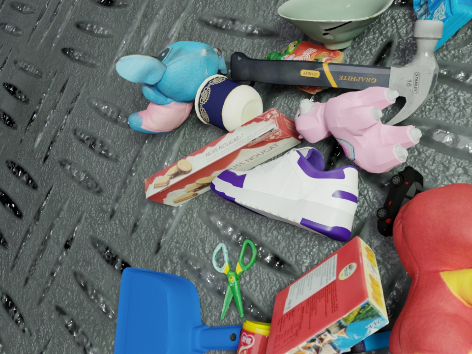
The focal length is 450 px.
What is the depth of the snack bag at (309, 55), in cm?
72.4
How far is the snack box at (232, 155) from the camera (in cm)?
72.7
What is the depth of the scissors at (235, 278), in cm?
69.1
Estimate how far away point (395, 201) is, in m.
0.539
